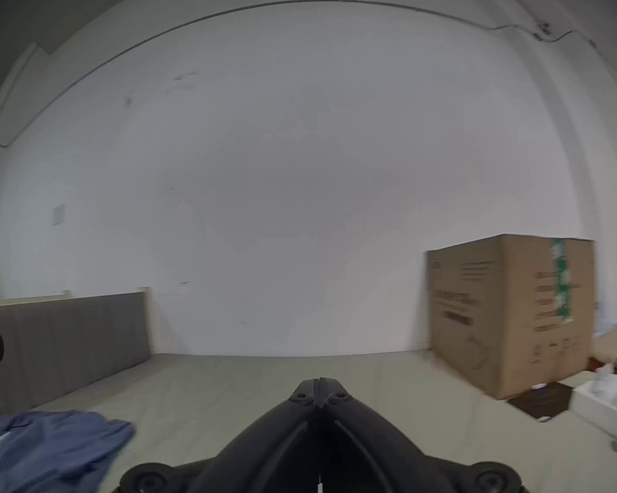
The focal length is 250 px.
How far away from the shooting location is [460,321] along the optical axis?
2.606ft

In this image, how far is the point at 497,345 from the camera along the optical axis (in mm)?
542

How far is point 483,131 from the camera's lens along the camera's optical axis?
121.3 centimetres

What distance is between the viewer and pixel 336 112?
4.210 ft

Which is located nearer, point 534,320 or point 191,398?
point 534,320

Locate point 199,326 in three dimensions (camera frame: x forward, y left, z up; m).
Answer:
(1.193, 0.590, -0.411)

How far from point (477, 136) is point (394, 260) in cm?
98.6

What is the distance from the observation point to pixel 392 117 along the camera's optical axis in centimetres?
125.9

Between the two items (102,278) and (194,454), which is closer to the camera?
(194,454)

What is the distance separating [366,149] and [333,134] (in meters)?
0.195

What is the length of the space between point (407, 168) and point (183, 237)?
126.1cm

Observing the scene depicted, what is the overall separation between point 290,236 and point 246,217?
252 mm

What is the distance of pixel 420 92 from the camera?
50.11 inches

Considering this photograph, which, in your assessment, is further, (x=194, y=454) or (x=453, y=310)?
(x=453, y=310)

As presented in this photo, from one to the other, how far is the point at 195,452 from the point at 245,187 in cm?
116.9

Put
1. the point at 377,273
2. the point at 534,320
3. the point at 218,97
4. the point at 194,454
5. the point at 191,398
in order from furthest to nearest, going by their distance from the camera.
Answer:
the point at 218,97 > the point at 377,273 > the point at 191,398 > the point at 534,320 > the point at 194,454

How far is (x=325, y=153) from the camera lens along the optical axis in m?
1.255

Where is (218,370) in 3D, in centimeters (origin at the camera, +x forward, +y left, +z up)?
(92.8, 39.5, -52.3)

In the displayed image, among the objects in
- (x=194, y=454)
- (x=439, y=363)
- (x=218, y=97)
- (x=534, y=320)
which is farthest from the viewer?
(x=218, y=97)

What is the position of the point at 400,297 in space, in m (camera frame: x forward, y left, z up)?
(1.139, -0.454, -0.245)

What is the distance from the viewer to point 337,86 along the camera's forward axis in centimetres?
130.7

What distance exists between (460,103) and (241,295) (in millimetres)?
1772

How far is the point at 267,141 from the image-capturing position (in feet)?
4.223
